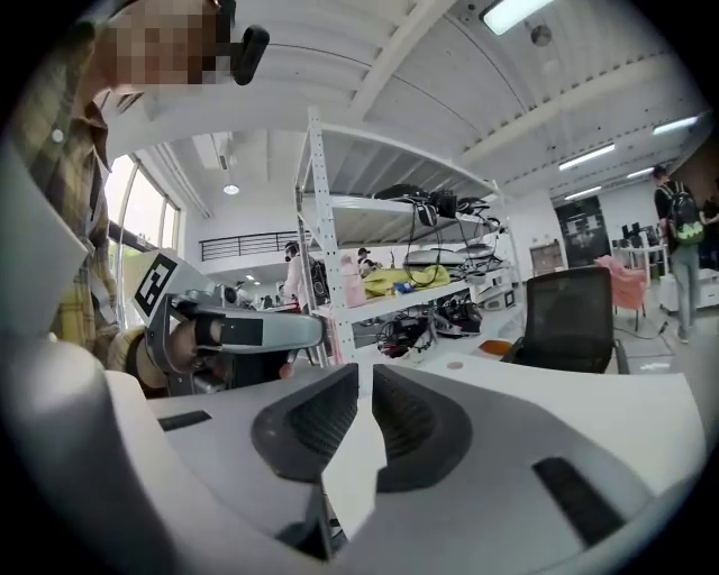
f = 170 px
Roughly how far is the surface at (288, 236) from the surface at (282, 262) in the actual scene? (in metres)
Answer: 1.09 metres.
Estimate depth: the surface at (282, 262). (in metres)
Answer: 6.15 metres.
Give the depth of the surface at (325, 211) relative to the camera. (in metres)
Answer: 0.57 metres.
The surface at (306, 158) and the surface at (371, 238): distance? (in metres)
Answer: 0.70 metres.
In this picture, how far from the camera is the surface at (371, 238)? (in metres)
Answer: 1.25 metres.
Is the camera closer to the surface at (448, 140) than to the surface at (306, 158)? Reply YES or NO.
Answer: NO.
